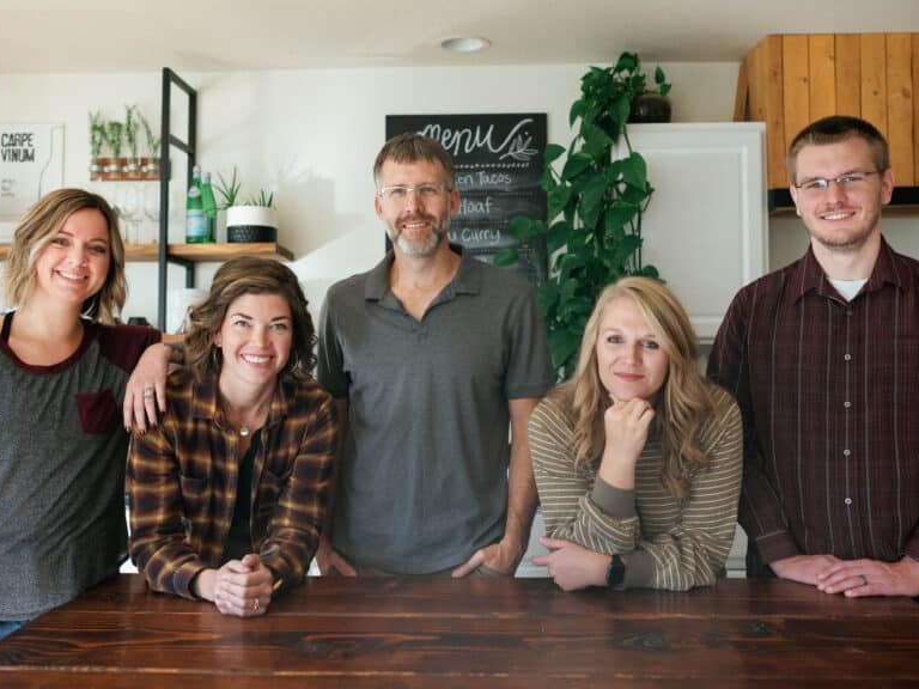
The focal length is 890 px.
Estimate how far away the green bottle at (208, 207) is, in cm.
349.6
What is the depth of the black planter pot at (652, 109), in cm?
338.1
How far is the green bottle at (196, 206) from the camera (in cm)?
343.0
